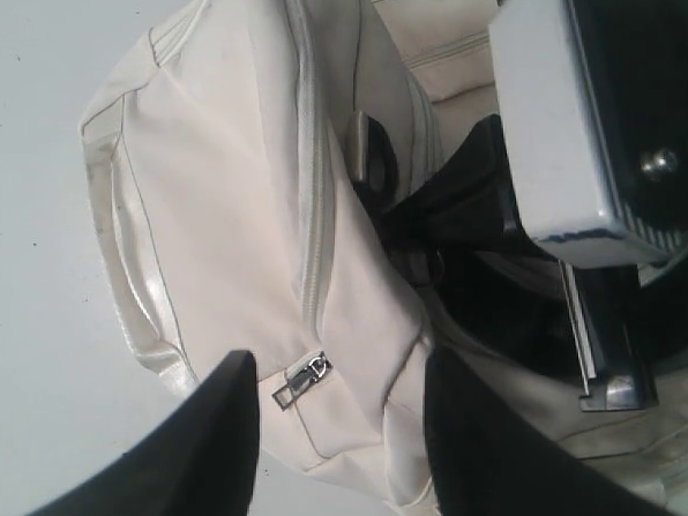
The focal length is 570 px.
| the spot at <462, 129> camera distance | 421 millimetres |
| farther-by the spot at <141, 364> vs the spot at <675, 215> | 204 millimetres |
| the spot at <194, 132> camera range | 323 millimetres |
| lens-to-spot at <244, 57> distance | 261 millimetres |
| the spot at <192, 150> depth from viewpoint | 324 millimetres |
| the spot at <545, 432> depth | 209 millimetres |
